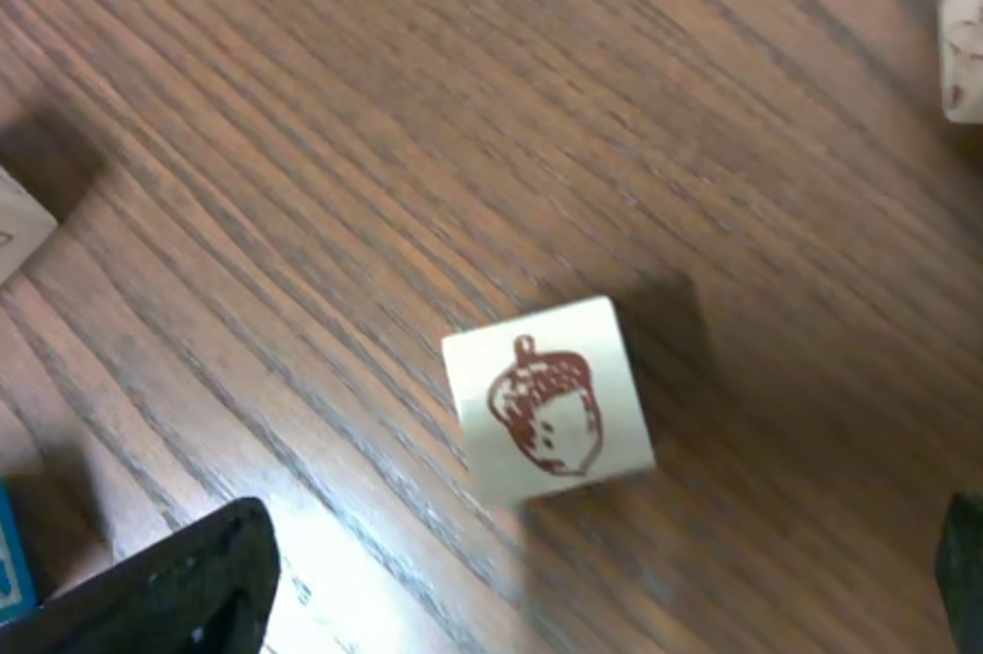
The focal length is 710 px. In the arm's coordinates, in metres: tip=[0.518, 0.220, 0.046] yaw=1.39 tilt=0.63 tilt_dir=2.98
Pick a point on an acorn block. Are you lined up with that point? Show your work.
Acorn block: at (553, 400)
Spot straight below the gripper: (597, 519)
Offset right in the picture ~ -0.007 m
Offset up in the picture ~ 0.022 m
Picture right, in the arm's axes = (cos(yaw), sin(yaw)) = (cos(1.39), sin(1.39)) = (0.180, 0.984)
Picture up, in the arm's axes = (-sin(yaw), cos(yaw)) = (-0.984, 0.180)
Move = offset right * picture right + offset up * picture up = -0.007 * (0.180, 0.984) + 0.022 * (-0.984, 0.180) = (-0.023, -0.003) m
Goal = tip + move = (0.518, 0.220) + (-0.023, -0.003) = (0.495, 0.217) m
Length of the move = sqrt((-0.023)**2 + (-0.003)**2) = 0.023 m
Lined up (within 0.02 m)? 0.023 >= 0.02, so no
